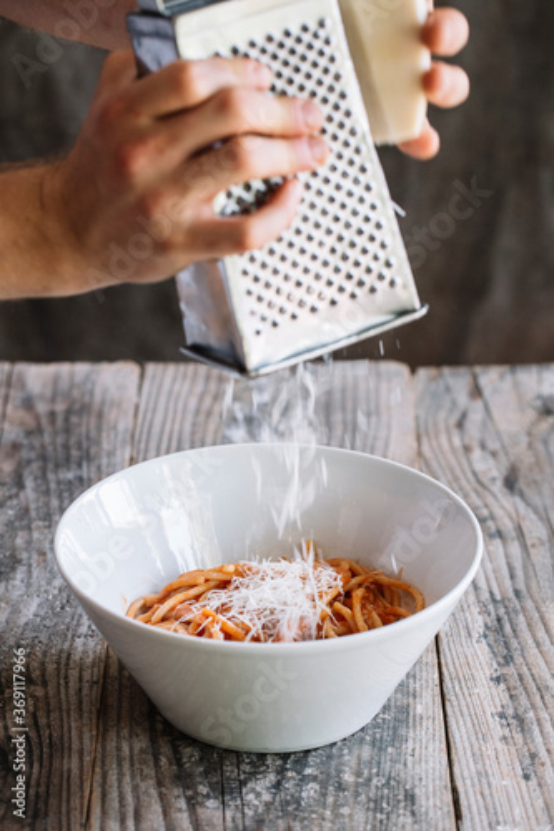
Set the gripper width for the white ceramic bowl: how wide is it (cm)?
20.0
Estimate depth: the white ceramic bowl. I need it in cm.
81.3
